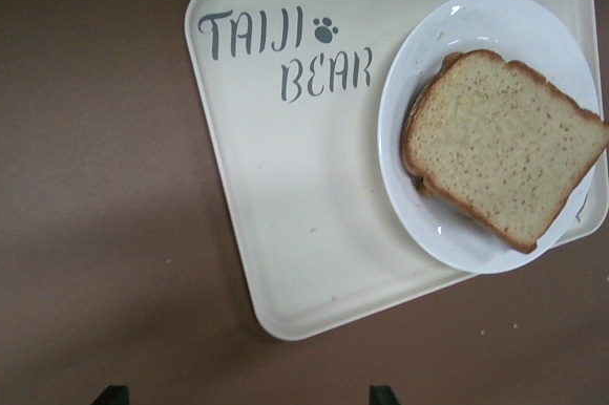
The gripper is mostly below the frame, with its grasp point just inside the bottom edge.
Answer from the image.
**Question:** Is the gripper going to be short of the white plate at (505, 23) even after moving 300 mm in the direction it points? Yes or no?
**Answer:** No

**Question:** What planar move lines the claw up with the white plate, no forward motion? Reply in plain English.
**Answer:** Slide 198 mm right and 225 mm up.

